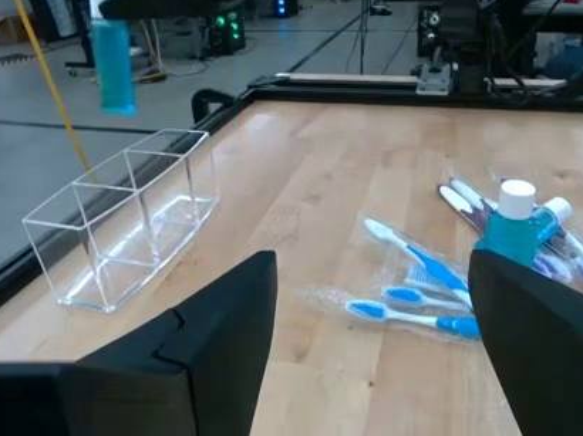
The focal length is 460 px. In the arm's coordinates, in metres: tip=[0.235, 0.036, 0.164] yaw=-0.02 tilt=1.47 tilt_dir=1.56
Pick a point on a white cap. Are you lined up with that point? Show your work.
White cap: pixel (518, 192)
Going straight down, the gripper lands: below the picture
Gap right in the picture ~ 0.114 m
Gap up in the picture ~ 0.189 m
Picture right, in the arm's axes = (cos(yaw), sin(yaw)) = (cos(-0.02), sin(-0.02)) = (1.000, -0.020)
Picture up, in the arm's axes = (-sin(yaw), cos(yaw)) = (0.020, 1.000)
Move = gap right * picture right + gap up * picture up = 0.114 * (1.000, -0.020) + 0.189 * (0.020, 1.000) = (0.118, 0.187) m
Target = tip + move = (0.235, 0.036) + (0.118, 0.187) = (0.353, 0.223) m
Distance to move = sqrt(0.118**2 + 0.187**2) = 0.221 m
Lined up (within 0.02 m)? 0.221 >= 0.02, so no
